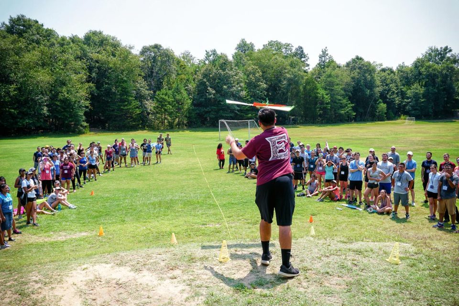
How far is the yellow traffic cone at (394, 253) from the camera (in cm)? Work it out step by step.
Edge pixels: (395, 242), (395, 264)
Actual size ≈ 37.5 cm
Size in the image = 264 − 242 = 22 px
Focal length ≈ 310 px
Depth = focal length × actual size ÷ size in the image = 310 × 37.5 ÷ 22 = 528.4 cm
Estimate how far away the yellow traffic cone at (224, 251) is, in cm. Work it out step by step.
Edge pixels: (223, 240), (226, 262)
Actual size ≈ 38.7 cm
Size in the image = √((226 − 223)² + (262 − 240)²) = 22 px
Depth = focal length × actual size ÷ size in the image = 310 × 38.7 ÷ 22 = 545.3 cm
